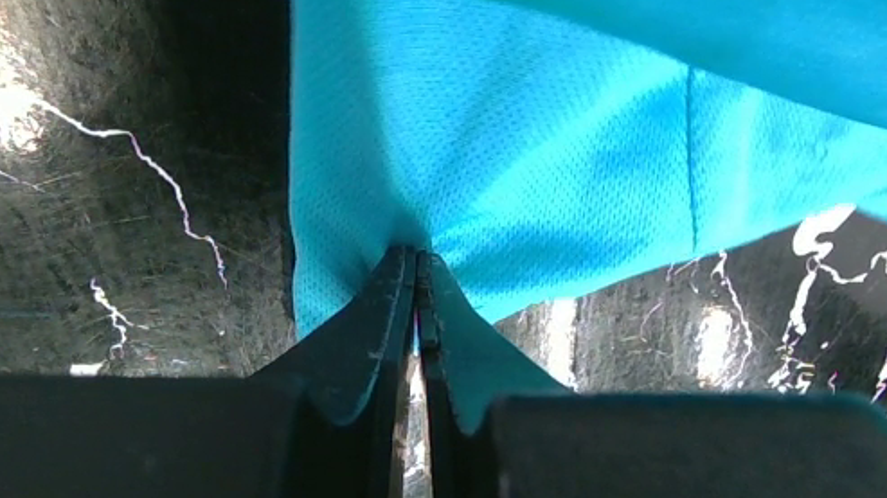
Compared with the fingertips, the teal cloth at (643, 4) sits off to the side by 4.4 centimetres to the right.
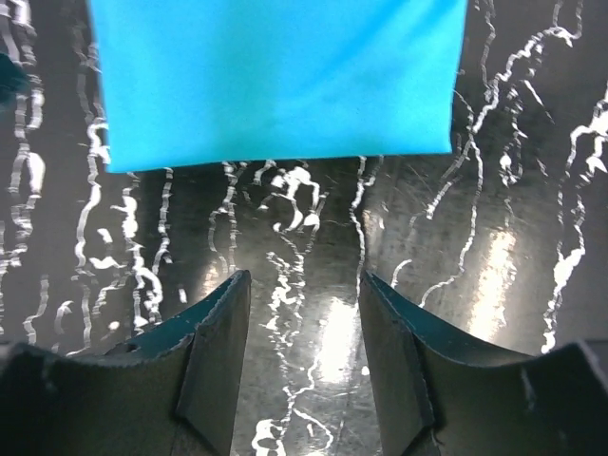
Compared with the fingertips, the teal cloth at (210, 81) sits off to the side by 5.4 centimetres to the left.
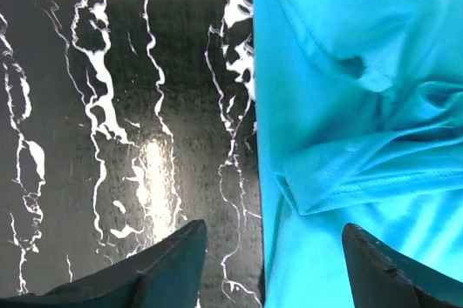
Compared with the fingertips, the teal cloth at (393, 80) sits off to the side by 7.4 centimetres to the right.
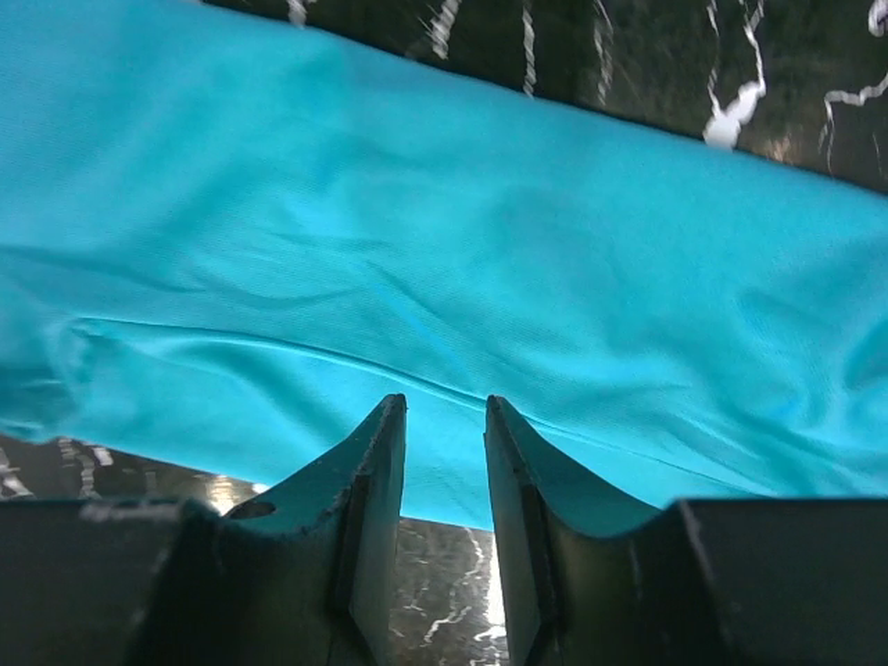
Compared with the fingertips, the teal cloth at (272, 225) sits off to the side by 6.4 centimetres to the left.
